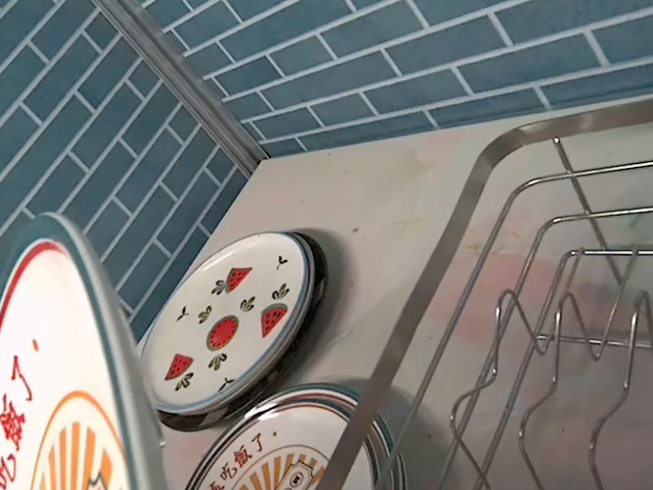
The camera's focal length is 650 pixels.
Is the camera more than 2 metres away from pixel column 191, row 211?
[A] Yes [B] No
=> B
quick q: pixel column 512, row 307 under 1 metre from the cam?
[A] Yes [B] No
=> A
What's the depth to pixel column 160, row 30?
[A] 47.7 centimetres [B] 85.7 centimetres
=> B
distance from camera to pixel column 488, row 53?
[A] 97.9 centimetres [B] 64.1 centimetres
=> B
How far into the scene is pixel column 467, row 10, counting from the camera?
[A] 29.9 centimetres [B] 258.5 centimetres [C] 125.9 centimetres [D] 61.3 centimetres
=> D
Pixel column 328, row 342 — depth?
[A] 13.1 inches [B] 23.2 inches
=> B
